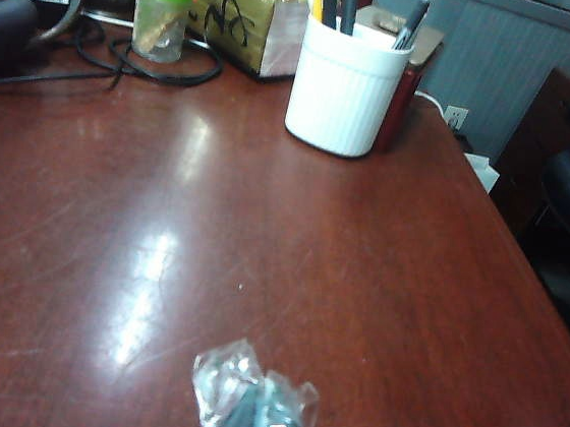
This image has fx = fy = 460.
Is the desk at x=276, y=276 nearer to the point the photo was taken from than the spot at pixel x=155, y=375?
No.
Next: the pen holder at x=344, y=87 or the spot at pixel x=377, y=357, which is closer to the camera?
spot at pixel x=377, y=357
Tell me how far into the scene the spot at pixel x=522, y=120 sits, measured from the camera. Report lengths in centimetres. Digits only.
171.8
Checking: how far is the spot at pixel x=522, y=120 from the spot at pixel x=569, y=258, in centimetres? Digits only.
53.9
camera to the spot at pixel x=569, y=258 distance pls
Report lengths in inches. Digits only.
64.5
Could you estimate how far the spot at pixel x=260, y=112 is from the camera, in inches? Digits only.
17.5
